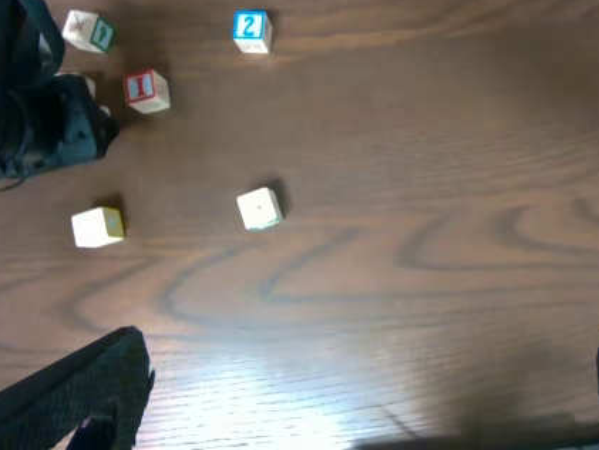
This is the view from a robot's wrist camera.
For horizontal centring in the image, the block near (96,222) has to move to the right.
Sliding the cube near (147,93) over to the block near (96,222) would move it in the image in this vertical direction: down.
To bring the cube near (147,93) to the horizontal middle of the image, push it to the right.
